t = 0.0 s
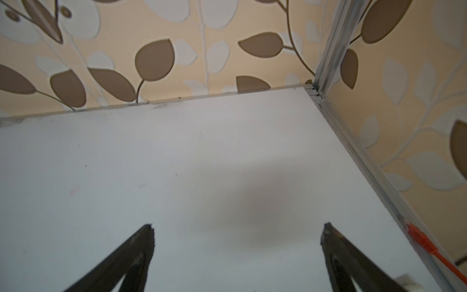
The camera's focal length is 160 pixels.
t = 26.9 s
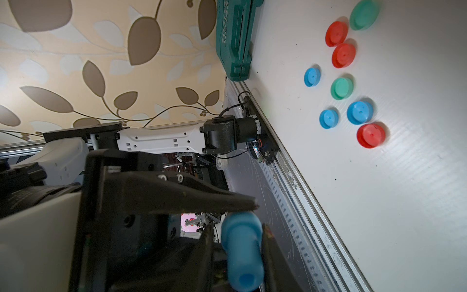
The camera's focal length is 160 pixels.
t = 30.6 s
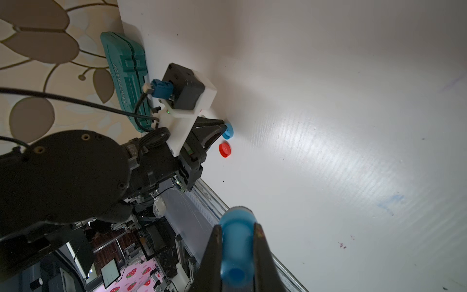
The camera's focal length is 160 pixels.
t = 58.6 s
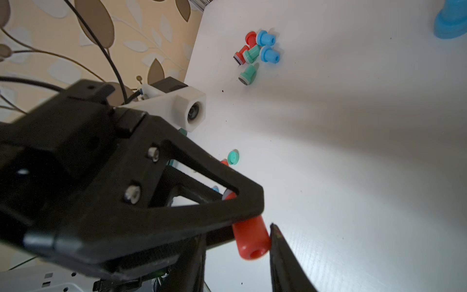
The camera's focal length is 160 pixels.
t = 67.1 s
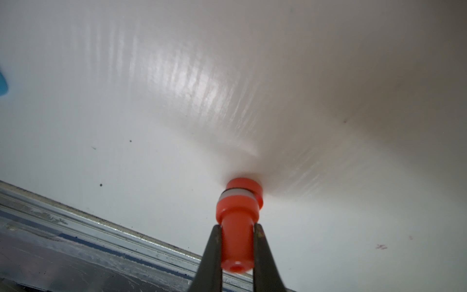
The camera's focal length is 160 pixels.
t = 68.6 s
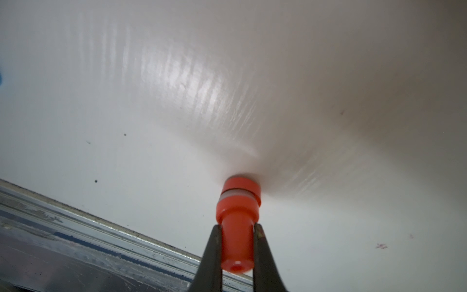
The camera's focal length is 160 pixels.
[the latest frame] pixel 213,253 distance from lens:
2.9 inches
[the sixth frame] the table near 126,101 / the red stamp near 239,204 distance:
3.1 inches
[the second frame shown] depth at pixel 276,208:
16.1 inches
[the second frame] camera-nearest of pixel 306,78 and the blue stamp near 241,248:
the blue stamp near 241,248
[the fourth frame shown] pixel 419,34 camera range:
6.6 inches
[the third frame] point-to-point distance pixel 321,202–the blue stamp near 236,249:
6.4 inches
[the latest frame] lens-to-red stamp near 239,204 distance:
3.6 inches
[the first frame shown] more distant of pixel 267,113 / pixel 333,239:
pixel 267,113
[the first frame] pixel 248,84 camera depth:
17.0 inches
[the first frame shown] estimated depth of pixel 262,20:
13.5 inches
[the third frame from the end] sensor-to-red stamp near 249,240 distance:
3.5 inches
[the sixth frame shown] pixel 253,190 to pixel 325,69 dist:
2.8 inches
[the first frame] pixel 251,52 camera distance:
15.0 inches
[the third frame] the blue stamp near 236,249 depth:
2.9 inches
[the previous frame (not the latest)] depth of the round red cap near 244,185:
4.0 inches
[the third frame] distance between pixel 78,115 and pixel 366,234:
30.5 inches
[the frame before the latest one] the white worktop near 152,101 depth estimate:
3.2 inches
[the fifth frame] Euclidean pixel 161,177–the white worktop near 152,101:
2.1 inches
